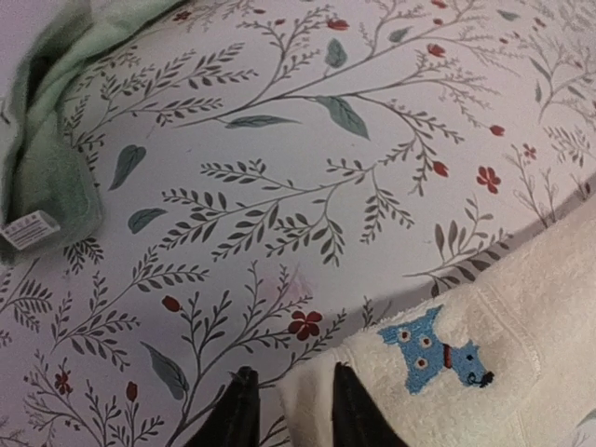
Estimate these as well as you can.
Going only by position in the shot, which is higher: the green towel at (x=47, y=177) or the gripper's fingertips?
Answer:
the green towel at (x=47, y=177)
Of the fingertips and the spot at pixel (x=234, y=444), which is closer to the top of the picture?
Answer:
the fingertips
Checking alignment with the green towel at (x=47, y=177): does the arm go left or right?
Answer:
left
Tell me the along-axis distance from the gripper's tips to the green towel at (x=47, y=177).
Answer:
~3.3 in
